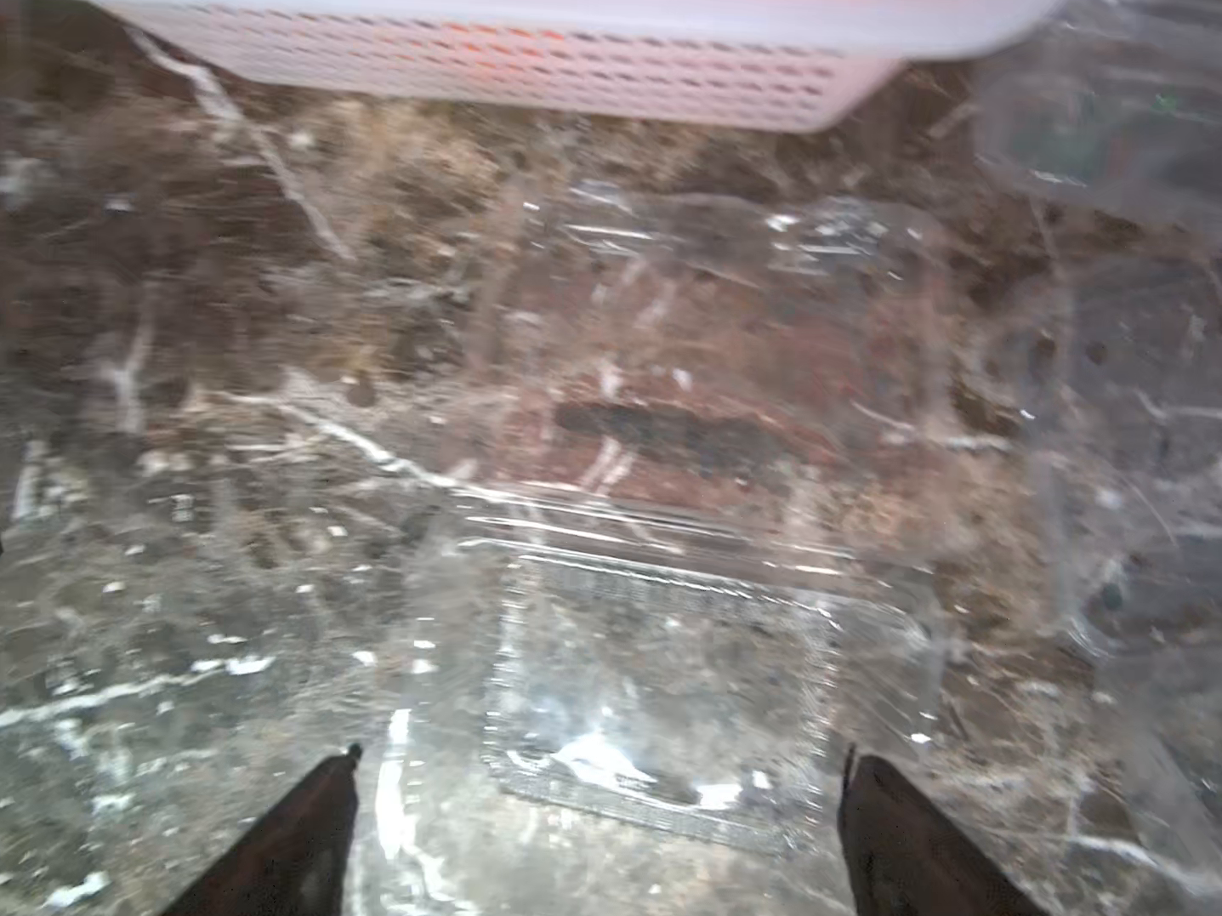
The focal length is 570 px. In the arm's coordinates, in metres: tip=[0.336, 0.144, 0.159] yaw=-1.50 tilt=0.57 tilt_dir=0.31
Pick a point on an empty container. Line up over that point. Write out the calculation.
Empty container: pixel (662, 701)
Where the gripper would land: (651, 618)
Gap right in the image ~ 0.005 m
Gap up in the image ~ -0.032 m
Image right, in the arm's axes = (cos(yaw), sin(yaw)) = (cos(-1.50), sin(-1.50)) = (0.071, -0.997)
Image up, in the arm's axes = (-sin(yaw), cos(yaw)) = (0.997, 0.071)
Move = gap right * image right + gap up * image up = 0.005 * (0.071, -0.997) + (-0.032) * (0.997, 0.071) = (-0.032, -0.007) m
Target = tip + move = (0.336, 0.144) + (-0.032, -0.007) = (0.304, 0.137) m
Length of the move = sqrt((-0.032)**2 + (-0.007)**2) = 0.033 m
Lined up already (within 0.02 m)? 0.033 >= 0.02, so no
